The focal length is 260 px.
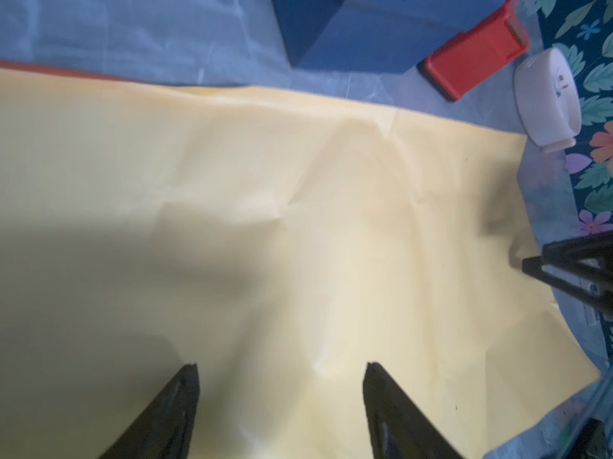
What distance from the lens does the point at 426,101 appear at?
0.835 feet

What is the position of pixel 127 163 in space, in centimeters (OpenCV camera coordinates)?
(-7.7, -2.7, 10.5)

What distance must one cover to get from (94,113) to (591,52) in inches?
31.44

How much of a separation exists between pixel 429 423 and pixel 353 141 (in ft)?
0.513

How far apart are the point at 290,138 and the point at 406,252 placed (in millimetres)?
117

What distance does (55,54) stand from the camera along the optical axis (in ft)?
0.320

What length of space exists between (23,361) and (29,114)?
86 millimetres

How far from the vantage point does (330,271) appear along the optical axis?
0.159 metres

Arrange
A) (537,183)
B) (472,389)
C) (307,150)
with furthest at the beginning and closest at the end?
(537,183)
(472,389)
(307,150)

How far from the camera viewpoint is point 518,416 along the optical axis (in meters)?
0.272

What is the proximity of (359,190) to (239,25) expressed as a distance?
119 millimetres

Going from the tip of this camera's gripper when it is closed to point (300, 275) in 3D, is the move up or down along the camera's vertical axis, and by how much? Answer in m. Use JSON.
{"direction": "up", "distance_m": 0.027}

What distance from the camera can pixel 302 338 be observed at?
14.4 centimetres

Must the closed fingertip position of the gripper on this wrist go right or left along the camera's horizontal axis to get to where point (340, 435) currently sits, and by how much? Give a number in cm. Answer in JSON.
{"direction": "right", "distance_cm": 2.8}

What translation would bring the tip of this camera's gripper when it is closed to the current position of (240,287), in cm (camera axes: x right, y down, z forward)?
(-2.5, -2.4, 3.4)

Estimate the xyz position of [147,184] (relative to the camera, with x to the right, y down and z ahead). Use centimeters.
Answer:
(-7.0, -1.8, 10.9)

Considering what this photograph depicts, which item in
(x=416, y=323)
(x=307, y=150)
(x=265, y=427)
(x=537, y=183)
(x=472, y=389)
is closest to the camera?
(x=265, y=427)

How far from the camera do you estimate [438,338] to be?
0.209 metres

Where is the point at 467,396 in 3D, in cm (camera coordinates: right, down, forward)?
(13.2, 13.0, 22.5)

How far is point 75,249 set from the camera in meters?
0.093

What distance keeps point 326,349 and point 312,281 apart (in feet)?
0.126

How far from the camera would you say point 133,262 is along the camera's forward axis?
0.340 feet

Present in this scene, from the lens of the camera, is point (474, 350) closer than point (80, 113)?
No

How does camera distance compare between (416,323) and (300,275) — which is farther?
(416,323)

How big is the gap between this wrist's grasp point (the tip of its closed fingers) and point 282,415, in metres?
0.058

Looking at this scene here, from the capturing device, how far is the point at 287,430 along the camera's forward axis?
0.135m

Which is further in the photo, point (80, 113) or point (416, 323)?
point (416, 323)
